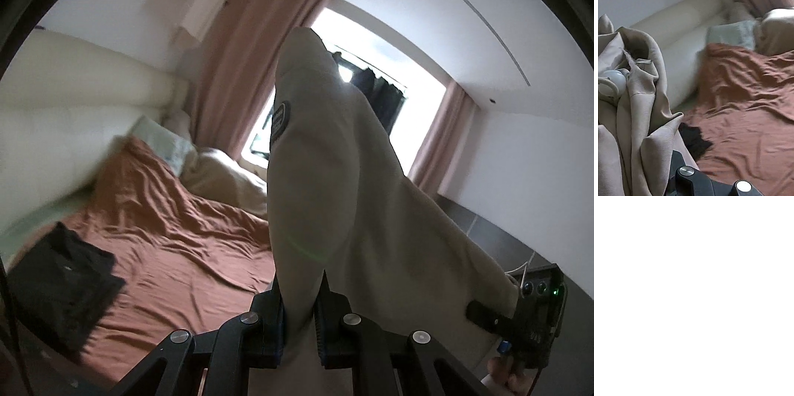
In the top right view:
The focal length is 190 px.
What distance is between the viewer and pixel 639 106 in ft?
0.30

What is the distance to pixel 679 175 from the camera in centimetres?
8.4

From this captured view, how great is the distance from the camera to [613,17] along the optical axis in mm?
1109

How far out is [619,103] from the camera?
0.309 ft

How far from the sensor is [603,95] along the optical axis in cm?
9.1

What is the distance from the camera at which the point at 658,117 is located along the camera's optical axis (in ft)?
0.34

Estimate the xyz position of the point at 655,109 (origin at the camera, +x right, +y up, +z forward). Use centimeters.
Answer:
(-2.2, -0.6, 10.4)

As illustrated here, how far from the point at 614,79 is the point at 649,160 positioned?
0.05 meters

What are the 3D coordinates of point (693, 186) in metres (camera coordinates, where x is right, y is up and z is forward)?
(0.001, -0.037, 0.077)

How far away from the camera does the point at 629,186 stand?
0.256 feet

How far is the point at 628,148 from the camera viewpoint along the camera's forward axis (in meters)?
0.09

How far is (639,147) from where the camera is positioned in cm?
8.4

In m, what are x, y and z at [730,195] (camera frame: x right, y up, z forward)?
(0.018, -0.043, 0.079)
